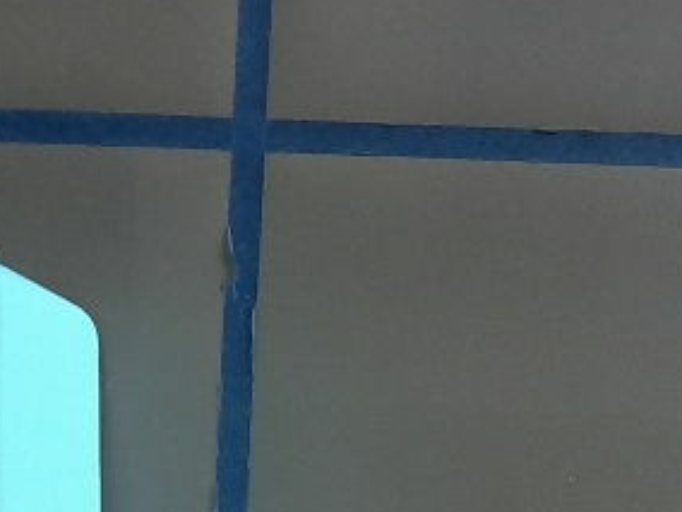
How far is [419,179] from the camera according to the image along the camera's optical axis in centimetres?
34.5

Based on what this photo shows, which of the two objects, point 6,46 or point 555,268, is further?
point 6,46

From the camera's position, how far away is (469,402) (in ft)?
1.10

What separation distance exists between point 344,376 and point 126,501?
76 mm

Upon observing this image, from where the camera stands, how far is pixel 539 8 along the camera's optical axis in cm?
34.8

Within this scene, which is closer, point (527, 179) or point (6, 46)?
point (527, 179)

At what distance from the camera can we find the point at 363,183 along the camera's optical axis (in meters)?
0.35

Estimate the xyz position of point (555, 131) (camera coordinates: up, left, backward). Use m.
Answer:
(0.039, -0.066, -0.342)

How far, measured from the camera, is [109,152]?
14.03 inches

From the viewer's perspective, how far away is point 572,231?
0.34 m

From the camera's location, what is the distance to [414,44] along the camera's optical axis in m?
0.35

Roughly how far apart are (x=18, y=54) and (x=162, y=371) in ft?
0.35

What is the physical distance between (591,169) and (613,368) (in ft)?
0.20

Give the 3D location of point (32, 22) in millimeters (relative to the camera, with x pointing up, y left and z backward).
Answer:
(70, 93, -364)

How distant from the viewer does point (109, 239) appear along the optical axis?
1.157 ft

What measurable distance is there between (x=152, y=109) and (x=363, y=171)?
67mm

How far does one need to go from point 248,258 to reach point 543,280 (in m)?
0.09

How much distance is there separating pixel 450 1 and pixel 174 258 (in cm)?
11.6

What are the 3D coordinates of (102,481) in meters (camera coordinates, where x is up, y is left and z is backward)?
(-0.068, 0.072, -0.342)

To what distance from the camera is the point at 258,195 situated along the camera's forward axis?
35.0 cm

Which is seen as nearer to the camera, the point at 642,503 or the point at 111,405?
the point at 642,503
